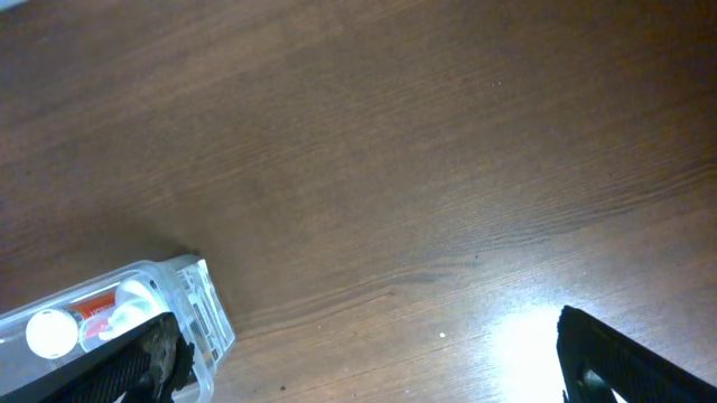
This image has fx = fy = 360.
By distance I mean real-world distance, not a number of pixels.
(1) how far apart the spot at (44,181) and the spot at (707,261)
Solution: 70.8 centimeters
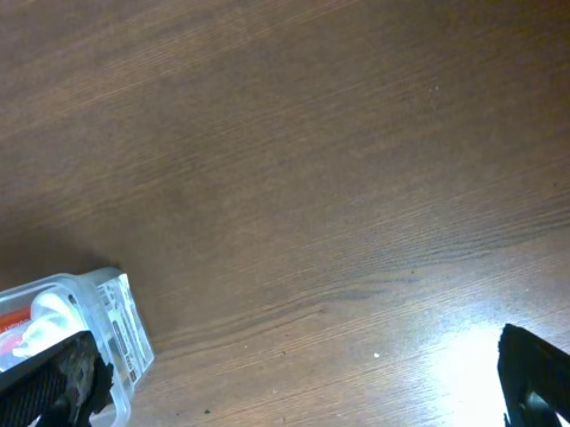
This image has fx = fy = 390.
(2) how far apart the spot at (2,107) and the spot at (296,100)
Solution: 29.5 centimeters
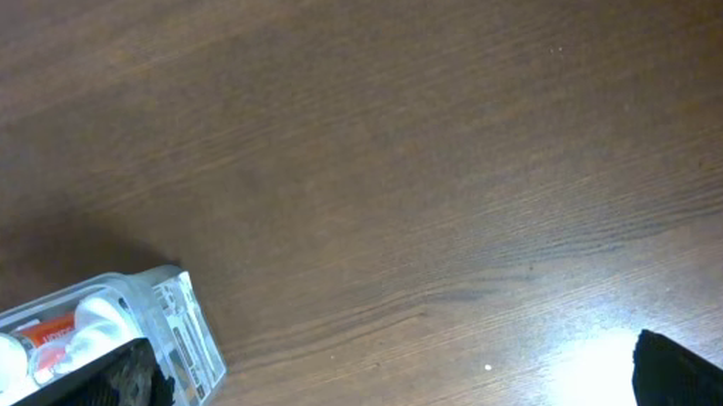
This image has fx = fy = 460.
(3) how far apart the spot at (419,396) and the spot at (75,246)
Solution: 32.1 centimeters
